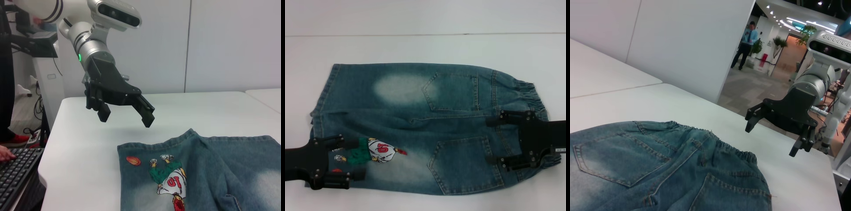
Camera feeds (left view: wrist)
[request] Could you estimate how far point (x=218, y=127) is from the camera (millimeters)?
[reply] Approximately 579 millimeters
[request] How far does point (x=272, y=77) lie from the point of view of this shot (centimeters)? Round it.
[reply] Approximately 84 centimeters
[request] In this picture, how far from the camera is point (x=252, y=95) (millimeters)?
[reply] Approximately 789 millimeters
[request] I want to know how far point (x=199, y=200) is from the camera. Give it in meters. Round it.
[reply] Approximately 0.35 meters
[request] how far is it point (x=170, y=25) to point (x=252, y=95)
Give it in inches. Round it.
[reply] Approximately 12 inches
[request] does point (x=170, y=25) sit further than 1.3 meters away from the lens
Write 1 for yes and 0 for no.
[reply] 0
